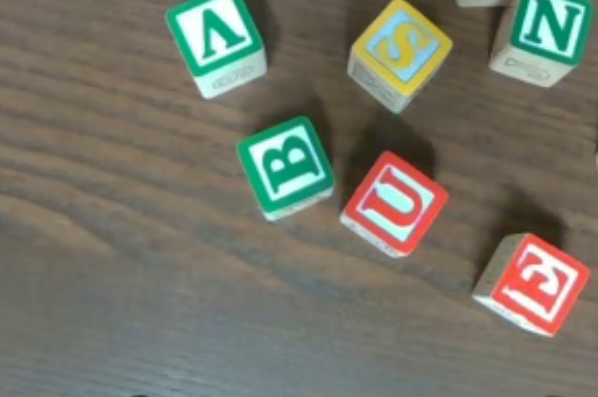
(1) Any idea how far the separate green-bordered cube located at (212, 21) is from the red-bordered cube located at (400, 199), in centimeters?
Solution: Roughly 10.0 centimeters in a straight line.
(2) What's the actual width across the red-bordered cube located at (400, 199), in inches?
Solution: I'd say 1.2 inches.
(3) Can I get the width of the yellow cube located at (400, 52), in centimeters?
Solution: Probably around 3.8 centimeters.
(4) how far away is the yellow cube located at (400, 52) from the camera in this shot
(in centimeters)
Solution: 26.4 centimeters, roughly.
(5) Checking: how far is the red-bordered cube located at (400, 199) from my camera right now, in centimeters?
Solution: Roughly 25.7 centimeters.
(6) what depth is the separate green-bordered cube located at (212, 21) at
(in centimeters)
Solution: About 26.1 centimeters.
